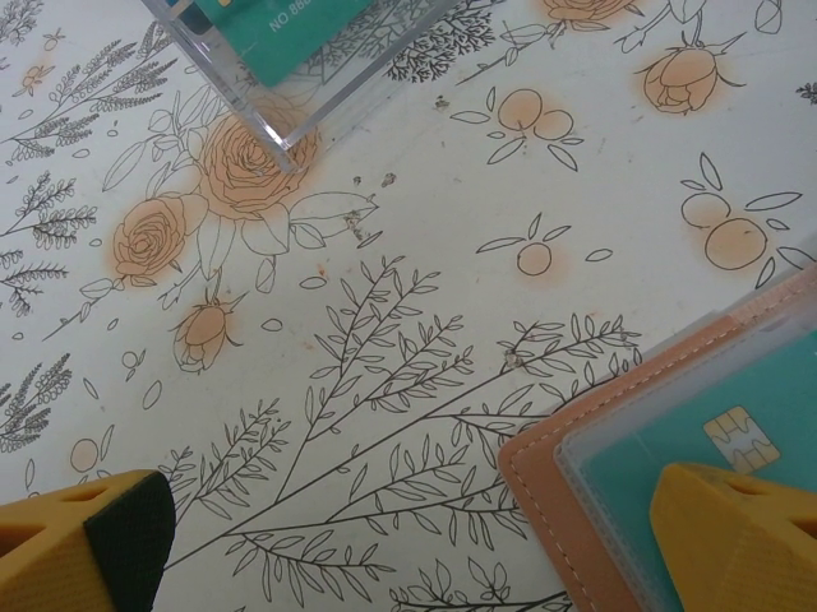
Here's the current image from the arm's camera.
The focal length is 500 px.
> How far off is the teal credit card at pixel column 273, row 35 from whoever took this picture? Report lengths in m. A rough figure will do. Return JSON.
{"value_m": 0.14}
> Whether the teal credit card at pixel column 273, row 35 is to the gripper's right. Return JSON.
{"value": false}
